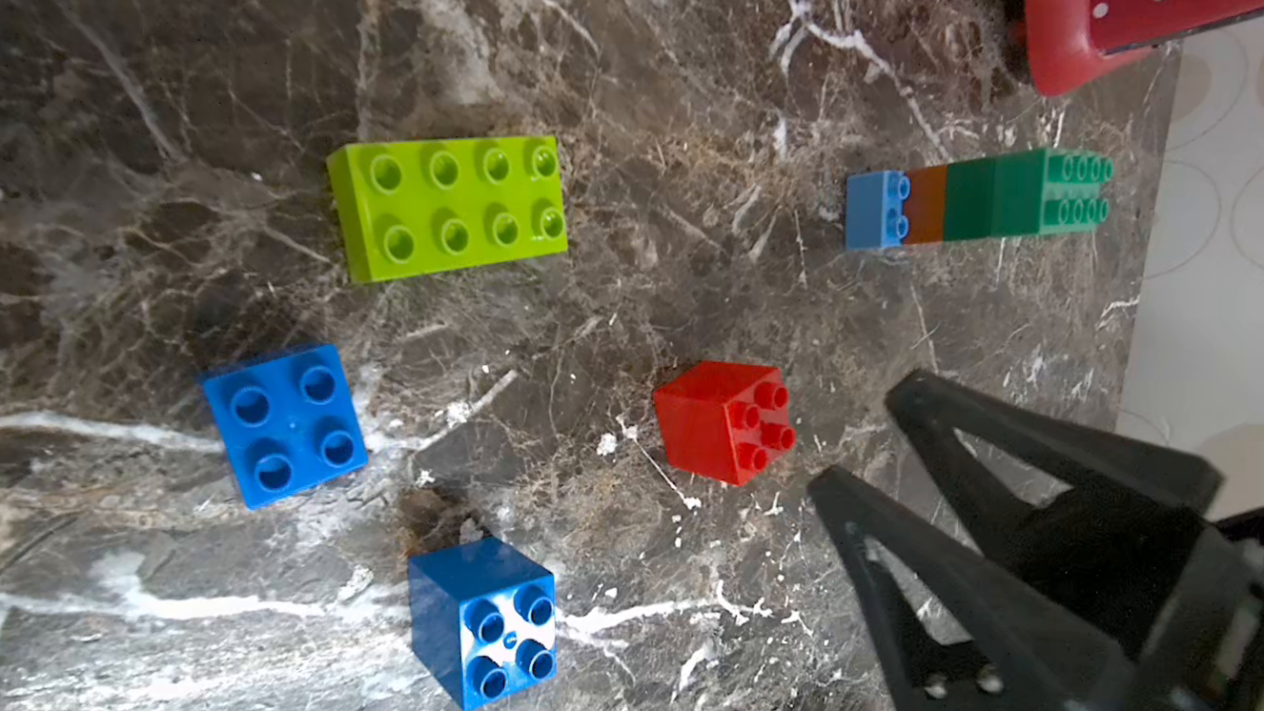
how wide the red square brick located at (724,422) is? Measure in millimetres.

The red square brick located at (724,422) is approximately 49 millimetres in width.

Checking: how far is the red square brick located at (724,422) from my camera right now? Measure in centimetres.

Measured from the camera, the red square brick located at (724,422) is 23.5 centimetres away.

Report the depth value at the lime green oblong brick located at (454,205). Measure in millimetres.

Seen from the camera, the lime green oblong brick located at (454,205) lies at a depth of 176 millimetres.

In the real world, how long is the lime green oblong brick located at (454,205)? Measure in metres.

End to end, the lime green oblong brick located at (454,205) spans about 0.066 metres.

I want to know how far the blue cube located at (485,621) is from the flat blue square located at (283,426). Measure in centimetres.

A straight line from the blue cube located at (485,621) to the flat blue square located at (283,426) would be 7.1 centimetres long.

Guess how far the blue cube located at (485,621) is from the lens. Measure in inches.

The blue cube located at (485,621) appears at a camera distance of 6.9 inches.

